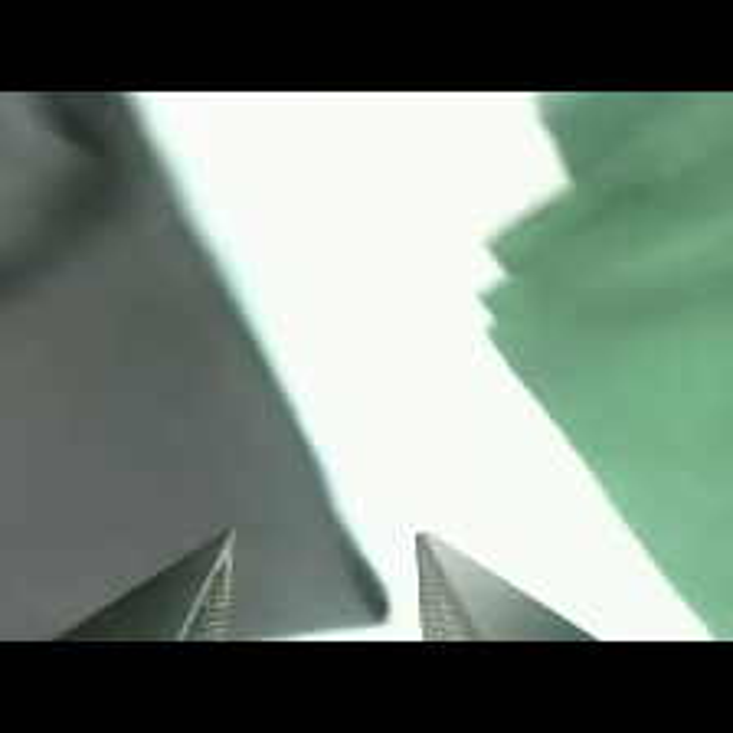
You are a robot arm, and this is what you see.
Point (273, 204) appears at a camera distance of 0.26 metres.
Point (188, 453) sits 0.32 metres from the camera.
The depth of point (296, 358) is 0.28 metres.
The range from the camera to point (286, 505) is 0.31 metres.
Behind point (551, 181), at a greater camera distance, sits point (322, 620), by 0.12 metres.
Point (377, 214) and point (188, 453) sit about 0.14 metres from each other.
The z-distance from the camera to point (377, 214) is 0.24 metres.
